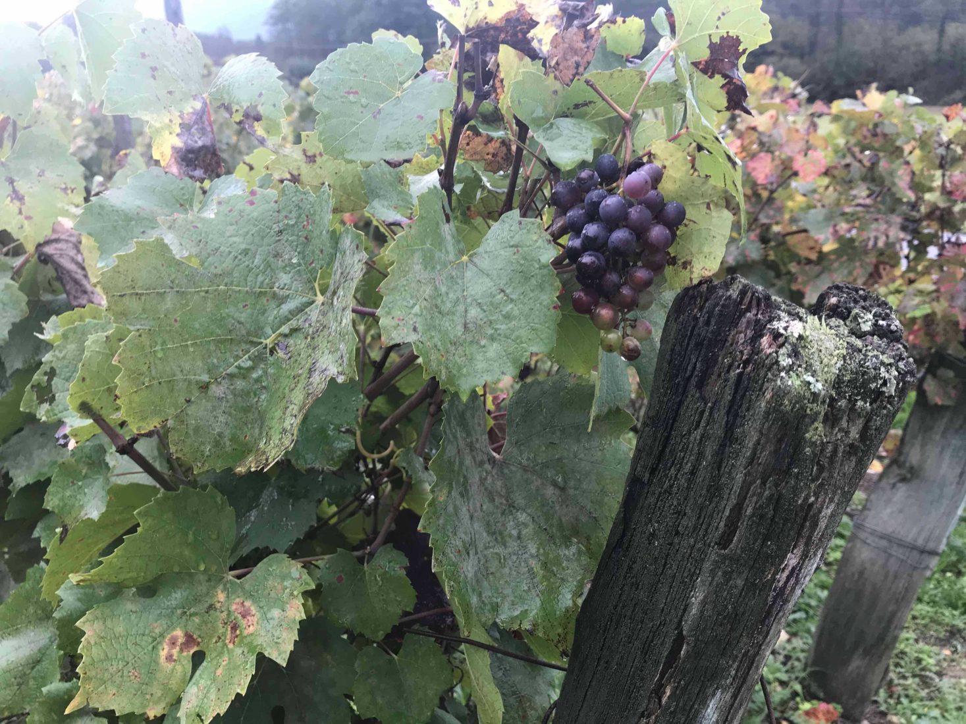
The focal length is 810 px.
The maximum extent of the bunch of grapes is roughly 106 mm.
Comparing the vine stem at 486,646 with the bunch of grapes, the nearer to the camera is the bunch of grapes.
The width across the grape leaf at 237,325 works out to 152 mm.
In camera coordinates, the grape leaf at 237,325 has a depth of 434 mm.
